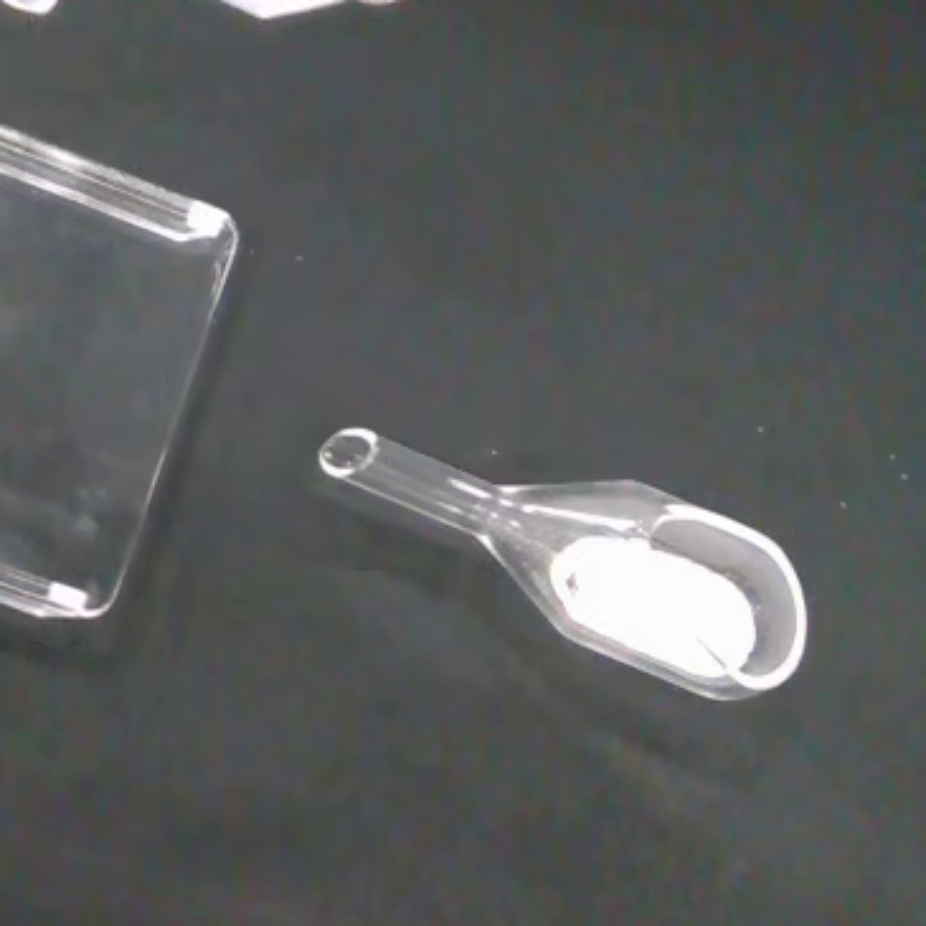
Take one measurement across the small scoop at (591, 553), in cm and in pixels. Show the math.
Actual span ≈ 10.6 cm
Endpoints: (328, 441), (804, 645)
Span in the image = √((804 − 328)² + (645 − 441)²) = 518 px
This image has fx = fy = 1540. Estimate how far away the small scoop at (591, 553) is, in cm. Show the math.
Distance from the camera = focal length × actual span / span in the image = 1540 × 10.6 / 518 = 31.5 cm
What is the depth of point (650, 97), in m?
0.374
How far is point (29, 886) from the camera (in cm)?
28.0
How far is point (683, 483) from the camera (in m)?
0.342
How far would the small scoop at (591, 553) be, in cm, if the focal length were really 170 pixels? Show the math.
Distance from the camera = focal length × actual span / span in the image = 170 × 10.6 / 518 = 3.5 cm
